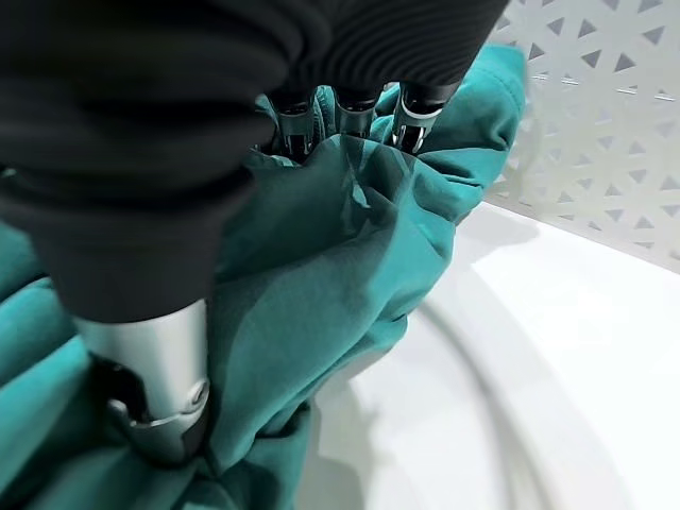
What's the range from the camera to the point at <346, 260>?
~0.095 meters.
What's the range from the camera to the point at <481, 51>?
~0.135 meters.
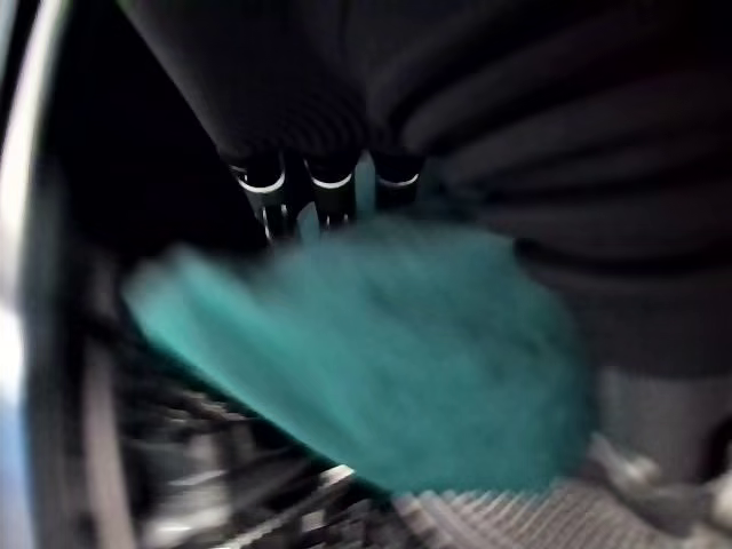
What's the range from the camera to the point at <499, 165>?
~0.063 meters.
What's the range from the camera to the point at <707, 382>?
~0.078 meters.
